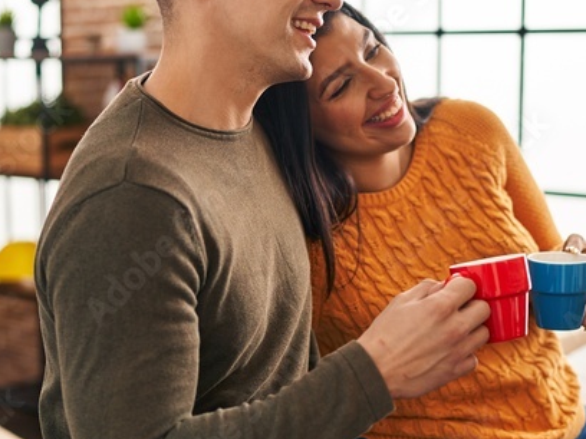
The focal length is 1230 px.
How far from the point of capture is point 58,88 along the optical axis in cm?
564

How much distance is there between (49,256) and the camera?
117cm

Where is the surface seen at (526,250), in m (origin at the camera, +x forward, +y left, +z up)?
(1.72, -0.33, -0.04)

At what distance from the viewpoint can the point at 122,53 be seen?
4.97 metres

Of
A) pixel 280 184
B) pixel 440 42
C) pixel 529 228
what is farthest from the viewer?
pixel 440 42

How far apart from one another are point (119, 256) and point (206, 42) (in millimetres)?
304

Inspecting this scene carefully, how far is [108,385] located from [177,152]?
262 mm

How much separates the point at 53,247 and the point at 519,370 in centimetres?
75

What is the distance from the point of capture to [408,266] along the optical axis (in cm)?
165

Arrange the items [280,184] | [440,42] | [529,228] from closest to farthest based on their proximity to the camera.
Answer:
[280,184]
[529,228]
[440,42]

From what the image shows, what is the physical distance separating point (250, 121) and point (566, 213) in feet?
9.85

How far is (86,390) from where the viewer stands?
113 centimetres

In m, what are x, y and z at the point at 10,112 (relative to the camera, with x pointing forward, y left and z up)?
(5.19, 1.19, 0.45)

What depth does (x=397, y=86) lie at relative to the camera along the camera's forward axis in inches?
64.5

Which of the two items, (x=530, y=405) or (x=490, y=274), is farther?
(x=530, y=405)

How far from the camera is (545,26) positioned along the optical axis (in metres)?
4.20

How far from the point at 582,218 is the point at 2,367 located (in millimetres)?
2959

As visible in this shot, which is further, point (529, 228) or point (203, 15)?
point (529, 228)

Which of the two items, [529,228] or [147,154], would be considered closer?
[147,154]

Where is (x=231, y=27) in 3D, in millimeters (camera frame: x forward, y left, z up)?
(1313, 65, 204)

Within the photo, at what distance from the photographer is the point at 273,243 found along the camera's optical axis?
4.43 feet

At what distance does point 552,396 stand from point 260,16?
2.30 feet

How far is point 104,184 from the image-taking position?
1.16 meters
